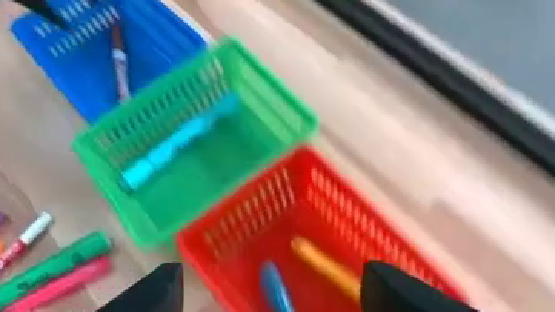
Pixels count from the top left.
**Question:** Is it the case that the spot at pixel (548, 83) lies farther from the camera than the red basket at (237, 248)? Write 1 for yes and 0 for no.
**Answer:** 1

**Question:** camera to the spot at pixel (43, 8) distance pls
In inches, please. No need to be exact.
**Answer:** 12 inches

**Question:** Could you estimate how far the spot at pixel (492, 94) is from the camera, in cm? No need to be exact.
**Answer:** 42 centimeters

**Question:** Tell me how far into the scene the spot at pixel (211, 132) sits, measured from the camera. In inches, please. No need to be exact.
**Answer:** 17 inches

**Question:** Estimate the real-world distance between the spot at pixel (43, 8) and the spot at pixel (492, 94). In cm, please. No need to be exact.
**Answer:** 34 centimeters

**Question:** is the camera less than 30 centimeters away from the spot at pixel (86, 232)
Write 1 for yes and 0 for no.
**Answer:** 0

